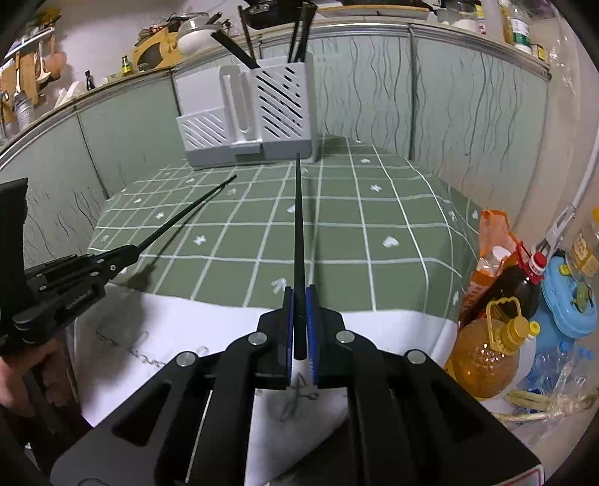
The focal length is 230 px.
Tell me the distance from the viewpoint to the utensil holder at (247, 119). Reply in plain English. The camera's distance to the utensil holder at (247, 119) comes out to 323 millimetres.
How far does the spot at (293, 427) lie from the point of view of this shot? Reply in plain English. The spot at (293, 427) has a depth from the camera of 99 millimetres.
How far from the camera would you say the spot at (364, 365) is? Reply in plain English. The camera sees the spot at (364, 365) at a depth of 64 millimetres.
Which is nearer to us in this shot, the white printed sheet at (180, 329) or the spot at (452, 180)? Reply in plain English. The nearer to the camera, of the white printed sheet at (180, 329) and the spot at (452, 180), is the white printed sheet at (180, 329).
